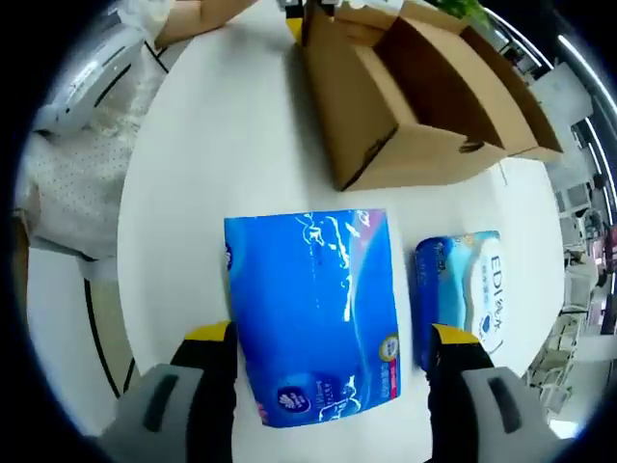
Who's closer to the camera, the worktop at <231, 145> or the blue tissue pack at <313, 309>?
the blue tissue pack

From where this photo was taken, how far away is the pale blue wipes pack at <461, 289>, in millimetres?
around 129 millimetres

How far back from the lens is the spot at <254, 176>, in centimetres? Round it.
around 16 centimetres

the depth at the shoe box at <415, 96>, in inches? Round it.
around 8 inches

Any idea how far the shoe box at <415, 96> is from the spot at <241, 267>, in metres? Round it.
around 0.28 metres

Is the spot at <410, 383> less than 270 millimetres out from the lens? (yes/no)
yes

